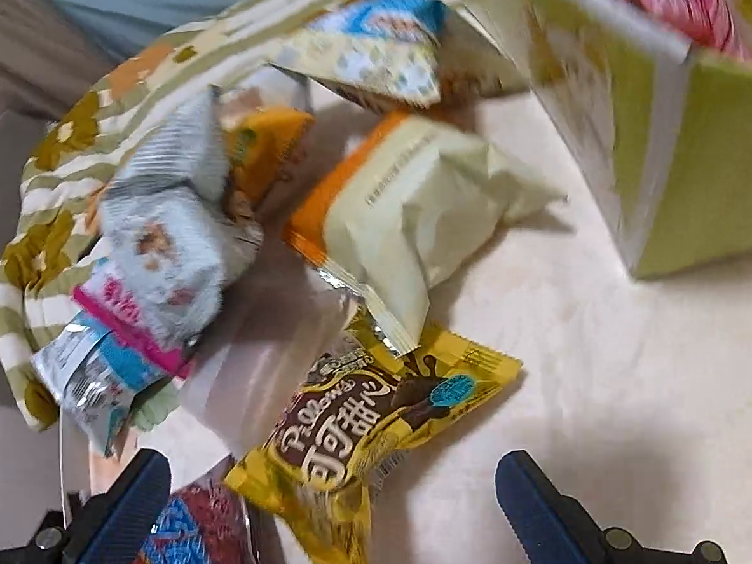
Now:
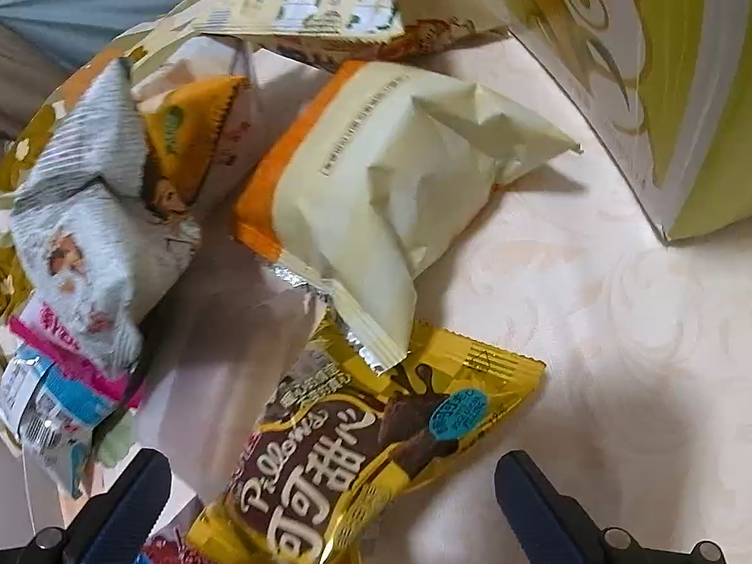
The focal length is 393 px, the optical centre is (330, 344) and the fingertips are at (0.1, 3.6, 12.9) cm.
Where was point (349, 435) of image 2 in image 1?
[370, 399]
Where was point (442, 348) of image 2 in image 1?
[445, 344]
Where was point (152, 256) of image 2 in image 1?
[232, 250]
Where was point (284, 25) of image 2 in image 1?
[345, 74]
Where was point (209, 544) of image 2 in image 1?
[243, 485]
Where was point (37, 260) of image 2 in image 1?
[125, 240]
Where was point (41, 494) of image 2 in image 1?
[70, 452]
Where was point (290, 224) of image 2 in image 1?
[337, 239]
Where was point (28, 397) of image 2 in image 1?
[80, 359]
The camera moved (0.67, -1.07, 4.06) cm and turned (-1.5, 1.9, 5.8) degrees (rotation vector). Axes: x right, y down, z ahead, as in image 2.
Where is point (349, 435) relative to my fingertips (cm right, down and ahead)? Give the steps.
Same point in image 1: (370, 399)
Lens distortion: small
Corrected for the turn = (370, 399) rotated by (1.5, -1.9, -5.8) degrees = (362, 385)
Parallax in y = 385 - 435 = -50 px
Pixels from centre = 385 - 344 = 41 px
Depth = (focal length * move down - pixels from centre * move ahead) / parallax = (393 * (-1.07) - 41 * 4.06) / (-50) = (-420.51 - 166.46) / (-50) = -586.97 / (-50) = 11.7 cm
Right of the camera = (x - centre x) * depth / focal length = (349 - 330) * 11.7 / 393 = 0.6 cm
Down from the camera = (y - centre y) * depth / focal length = (435 - 344) * 11.7 / 393 = 2.7 cm
From the fingertips = (right, down, depth) - fingertips = (0.6, 2.7, 11.7) - (0.1, 3.6, 12.9) = (0.5, -0.9, -1.2) cm
Would the fingertips close on that exact spot? maybe
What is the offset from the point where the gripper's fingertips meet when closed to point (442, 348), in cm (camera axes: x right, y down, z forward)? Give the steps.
Same point in image 1: (445, 344)
Lens distortion: small
Corrected for the turn = (445, 344) rotated by (1.5, -1.9, -5.8) degrees = (430, 323)
Parallax in y = 323 - 348 = -25 px
Pixels from centre = 323 - 344 = -21 px
Depth = (focal length * move down - pixels from centre * move ahead) / parallax = (393 * (-1.07) - (-21) * 4.06) / (-25) = (-420.51 - (-85.26)) / (-25) = -335.25 / (-25) = 13.4 cm
Right of the camera = (x - centre x) * depth / focal length = (442 - 330) * 13.4 / 393 = 3.8 cm
Down from the camera = (y - centre y) * depth / focal length = (348 - 344) * 13.4 / 393 = 0.1 cm
From the fingertips = (right, down, depth) - fingertips = (3.8, 0.1, 13.4) - (0.1, 3.6, 12.9) = (3.7, -3.5, 0.5) cm
Would the fingertips close on that exact spot? no
